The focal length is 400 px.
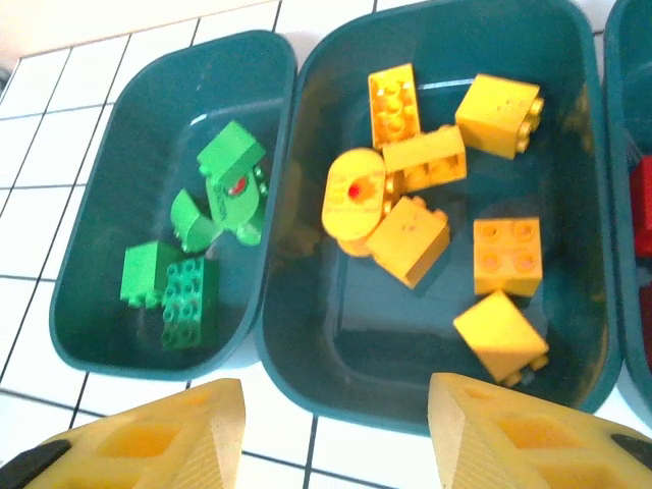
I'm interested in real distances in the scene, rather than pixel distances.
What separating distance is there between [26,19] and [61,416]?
0.457m

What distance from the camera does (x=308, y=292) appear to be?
25.5cm

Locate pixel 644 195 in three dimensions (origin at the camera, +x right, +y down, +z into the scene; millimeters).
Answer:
(155, -26, 194)

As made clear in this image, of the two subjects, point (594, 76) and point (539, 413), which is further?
point (594, 76)

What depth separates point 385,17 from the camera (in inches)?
10.02

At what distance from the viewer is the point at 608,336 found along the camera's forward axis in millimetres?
154

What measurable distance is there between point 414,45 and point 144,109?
0.220 m

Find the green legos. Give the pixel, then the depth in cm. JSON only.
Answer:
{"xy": [229, 153], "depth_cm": 27.6}

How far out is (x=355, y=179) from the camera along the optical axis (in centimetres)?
25.5

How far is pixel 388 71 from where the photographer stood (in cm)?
28.5

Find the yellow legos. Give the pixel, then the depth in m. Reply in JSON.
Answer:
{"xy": [499, 107], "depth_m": 0.239}

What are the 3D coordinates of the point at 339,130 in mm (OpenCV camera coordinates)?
(10, -87, 298)

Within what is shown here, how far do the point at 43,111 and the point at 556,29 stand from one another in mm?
534

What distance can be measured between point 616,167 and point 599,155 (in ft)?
0.035

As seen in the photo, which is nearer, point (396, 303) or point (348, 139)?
point (396, 303)

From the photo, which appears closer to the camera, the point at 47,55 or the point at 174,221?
the point at 174,221

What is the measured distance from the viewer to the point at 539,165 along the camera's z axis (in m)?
0.249

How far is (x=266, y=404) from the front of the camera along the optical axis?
0.858 ft

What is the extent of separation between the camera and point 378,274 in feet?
0.857
